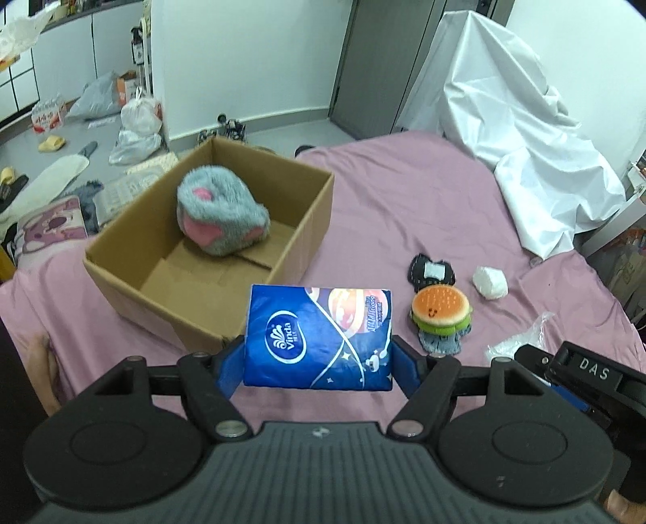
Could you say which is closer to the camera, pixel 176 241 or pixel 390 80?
pixel 176 241

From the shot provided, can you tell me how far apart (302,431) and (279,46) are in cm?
145.5

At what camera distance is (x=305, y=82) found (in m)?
1.307

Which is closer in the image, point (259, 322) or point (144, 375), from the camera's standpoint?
point (144, 375)

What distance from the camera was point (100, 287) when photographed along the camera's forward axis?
0.203m

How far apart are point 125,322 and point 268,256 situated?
167mm

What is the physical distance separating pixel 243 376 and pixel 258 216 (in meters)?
0.198

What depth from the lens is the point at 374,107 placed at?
1287 millimetres

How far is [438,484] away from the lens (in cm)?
4.1

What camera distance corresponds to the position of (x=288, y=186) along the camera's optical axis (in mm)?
307

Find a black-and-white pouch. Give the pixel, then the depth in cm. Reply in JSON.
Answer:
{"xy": [431, 270], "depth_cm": 32.1}

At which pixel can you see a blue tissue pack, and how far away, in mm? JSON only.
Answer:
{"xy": [319, 335], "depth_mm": 126}

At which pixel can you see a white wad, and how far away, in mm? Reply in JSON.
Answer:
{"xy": [489, 282], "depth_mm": 313}

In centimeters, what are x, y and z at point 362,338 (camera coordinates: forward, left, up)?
(12.6, -1.8, -3.0)

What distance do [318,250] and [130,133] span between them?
1.154 meters

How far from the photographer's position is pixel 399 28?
3.141 ft

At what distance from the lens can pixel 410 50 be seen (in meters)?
0.986

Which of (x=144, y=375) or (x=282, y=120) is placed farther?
(x=282, y=120)

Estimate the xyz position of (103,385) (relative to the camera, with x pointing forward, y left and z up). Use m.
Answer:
(0.068, 0.065, -0.035)

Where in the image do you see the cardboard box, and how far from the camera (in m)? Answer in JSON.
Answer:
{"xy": [133, 278], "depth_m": 0.256}

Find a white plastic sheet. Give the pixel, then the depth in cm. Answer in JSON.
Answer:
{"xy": [521, 133], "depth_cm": 57.5}

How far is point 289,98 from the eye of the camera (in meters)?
1.334

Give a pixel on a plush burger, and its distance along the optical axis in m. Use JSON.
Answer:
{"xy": [441, 308], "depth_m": 0.261}
